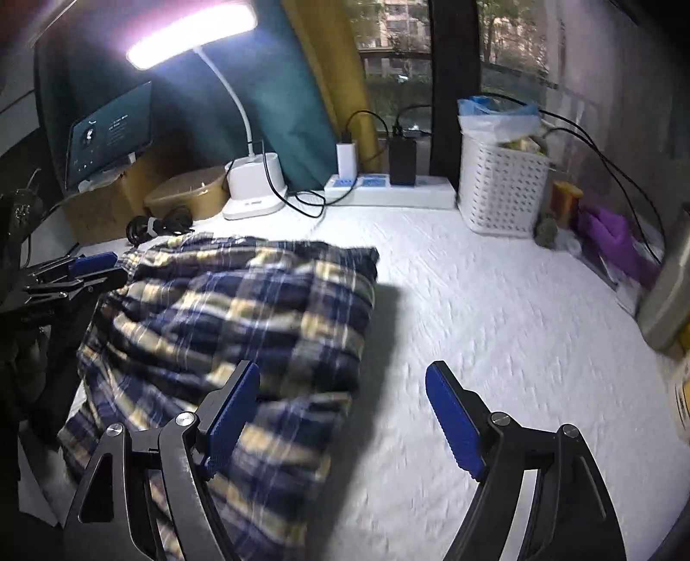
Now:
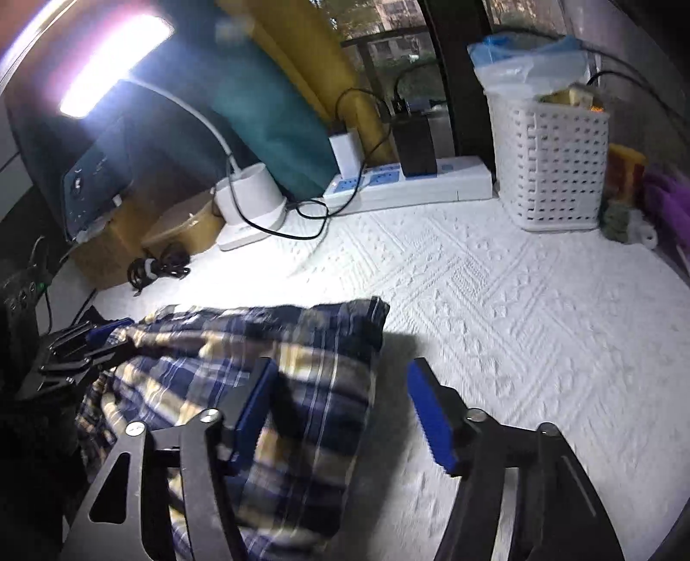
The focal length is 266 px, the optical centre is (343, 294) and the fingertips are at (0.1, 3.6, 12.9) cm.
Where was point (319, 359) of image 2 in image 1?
[344, 272]
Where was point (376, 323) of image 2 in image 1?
[374, 261]
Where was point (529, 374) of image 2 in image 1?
[473, 311]
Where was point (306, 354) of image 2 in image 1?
[336, 268]
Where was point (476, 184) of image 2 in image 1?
[443, 197]
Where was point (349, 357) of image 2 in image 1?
[363, 275]
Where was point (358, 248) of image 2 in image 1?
[350, 228]
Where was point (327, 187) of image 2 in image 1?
[326, 182]
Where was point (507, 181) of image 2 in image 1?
[466, 196]
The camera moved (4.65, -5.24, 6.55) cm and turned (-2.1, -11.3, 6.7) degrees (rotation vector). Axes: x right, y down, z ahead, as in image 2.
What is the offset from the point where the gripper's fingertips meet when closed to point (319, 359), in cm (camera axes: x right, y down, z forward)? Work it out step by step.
In image 1: (344, 272)
Lens distortion: small
Without the rotation = (344, 272) rotated by (2.1, 11.3, -6.7) degrees = (394, 259)
Disparity in y = 259 - 359 = -100 px
Pixels from centre = 259 - 294 = -35 px
Depth = (focal length · move down - pixels from centre · move ahead) / disparity = (266 · (-5.24) - (-35) · 6.55) / (-100) = (-1393.84 - (-229.25)) / (-100) = -1164.59 / (-100) = 11.6 cm
Right of the camera = (x - centre x) · depth / focal length = (319 - 343) · 11.6 / 266 = -1.0 cm
Down from the camera = (y - centre y) · depth / focal length = (359 - 294) · 11.6 / 266 = 2.8 cm
From the fingertips = (right, down, depth) - fingertips = (-1.0, 2.8, 11.6) - (0.1, 3.6, 12.9) = (-1.1, -0.8, -1.3) cm
Is that point where the fingertips would close? maybe
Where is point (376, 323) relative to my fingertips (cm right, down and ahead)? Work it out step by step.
In image 1: (374, 261)
Lens distortion: small
Without the rotation = (374, 261) rotated by (2.1, 11.3, -6.7) degrees = (424, 243)
Disparity in y = 243 - 323 = -80 px
Pixels from centre = 243 - 294 = -51 px
Depth = (focal length · move down - pixels from centre · move ahead) / disparity = (266 · (-5.24) - (-51) · 6.55) / (-80) = (-1393.84 - (-334.05)) / (-80) = -1059.79 / (-80) = 13.2 cm
Right of the camera = (x - centre x) · depth / focal length = (376 - 343) · 13.2 / 266 = 1.6 cm
Down from the camera = (y - centre y) · depth / focal length = (323 - 294) · 13.2 / 266 = 1.4 cm
From the fingertips = (right, down, depth) - fingertips = (1.6, 1.4, 13.2) - (0.1, 3.6, 12.9) = (1.5, -2.2, 0.3) cm
Is that point where the fingertips would close? no
